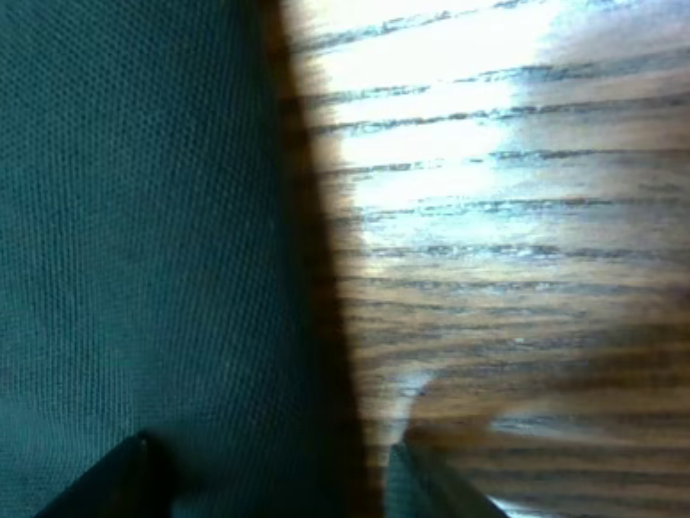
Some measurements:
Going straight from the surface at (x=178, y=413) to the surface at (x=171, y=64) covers fifty-two millimetres.
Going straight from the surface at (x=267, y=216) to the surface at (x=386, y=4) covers thirty-six millimetres.
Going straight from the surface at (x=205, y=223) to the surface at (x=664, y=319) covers sixty-four millimetres.
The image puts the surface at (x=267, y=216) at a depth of eighty-four millimetres.
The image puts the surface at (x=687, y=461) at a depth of eighty-seven millimetres.
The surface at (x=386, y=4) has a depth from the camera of eighty-six millimetres.
